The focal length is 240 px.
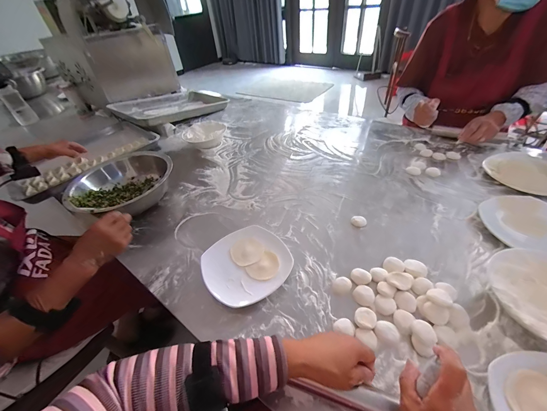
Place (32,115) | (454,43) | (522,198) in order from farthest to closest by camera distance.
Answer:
(32,115) → (454,43) → (522,198)

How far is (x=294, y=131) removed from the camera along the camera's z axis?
3.219 ft

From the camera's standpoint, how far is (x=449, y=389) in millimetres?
248

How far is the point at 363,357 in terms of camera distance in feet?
1.07

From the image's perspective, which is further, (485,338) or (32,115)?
(32,115)

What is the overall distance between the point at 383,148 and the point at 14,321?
0.99 meters

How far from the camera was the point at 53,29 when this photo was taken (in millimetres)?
1150

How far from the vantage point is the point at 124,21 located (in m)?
1.07

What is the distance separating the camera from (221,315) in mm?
455

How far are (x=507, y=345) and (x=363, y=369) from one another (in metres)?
0.24

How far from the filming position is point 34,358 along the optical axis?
526 mm

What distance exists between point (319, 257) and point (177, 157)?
29.17 inches

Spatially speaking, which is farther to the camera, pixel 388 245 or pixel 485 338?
pixel 388 245

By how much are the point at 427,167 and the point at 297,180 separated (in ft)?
1.30

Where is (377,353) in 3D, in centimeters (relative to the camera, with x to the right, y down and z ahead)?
(16.5, 23.5, 38.2)

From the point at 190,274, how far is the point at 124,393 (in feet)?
0.91

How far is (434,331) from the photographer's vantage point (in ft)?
1.26

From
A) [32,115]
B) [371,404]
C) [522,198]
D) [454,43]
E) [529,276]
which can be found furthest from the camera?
[32,115]

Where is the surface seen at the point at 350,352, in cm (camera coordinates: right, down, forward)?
(9.8, 18.7, 30.8)

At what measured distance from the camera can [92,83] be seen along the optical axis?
1127 mm

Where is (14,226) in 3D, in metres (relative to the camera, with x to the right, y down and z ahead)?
(-0.557, 0.045, 0.519)

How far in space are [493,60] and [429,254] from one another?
771 millimetres
